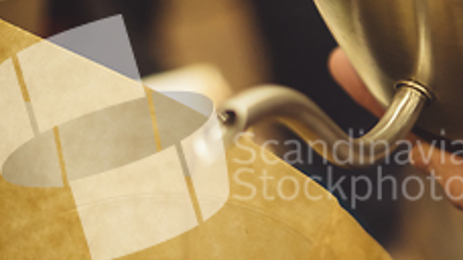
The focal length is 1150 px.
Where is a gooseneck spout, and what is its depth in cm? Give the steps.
Location: (323, 124)
Edge pixels: (220, 114), (413, 126)
Size in pixels = sqrt((413 - 220)^2 + (126 - 114)^2) = 193 px
Physical size: about 6.0 cm
Depth = focal length * physical size / size in pixels = 1150 * 6.0 / 193 = 35.8 cm
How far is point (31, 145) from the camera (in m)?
0.416
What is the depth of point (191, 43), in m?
0.769
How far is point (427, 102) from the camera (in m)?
0.407
